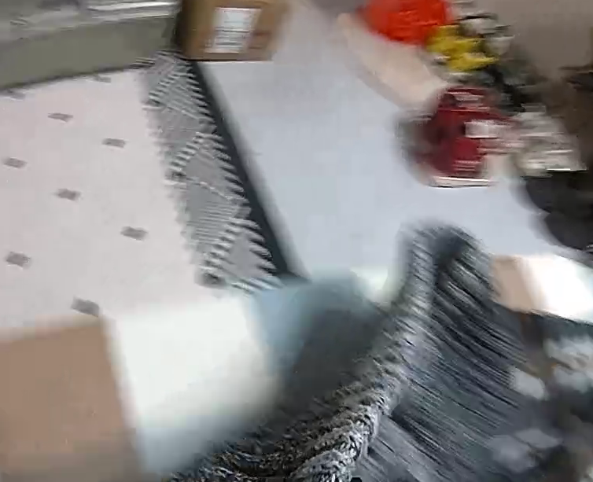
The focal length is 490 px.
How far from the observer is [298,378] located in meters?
0.176

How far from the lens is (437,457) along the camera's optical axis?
0.158 metres

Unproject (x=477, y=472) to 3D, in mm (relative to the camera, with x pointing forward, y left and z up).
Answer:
(159, -70, -85)

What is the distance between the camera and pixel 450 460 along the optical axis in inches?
6.23

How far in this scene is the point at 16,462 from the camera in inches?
5.30

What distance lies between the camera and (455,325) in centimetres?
19.3

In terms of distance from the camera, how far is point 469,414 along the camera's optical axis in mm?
169

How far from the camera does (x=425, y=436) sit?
0.525 feet

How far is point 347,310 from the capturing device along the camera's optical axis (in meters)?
0.201

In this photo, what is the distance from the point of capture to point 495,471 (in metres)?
0.161
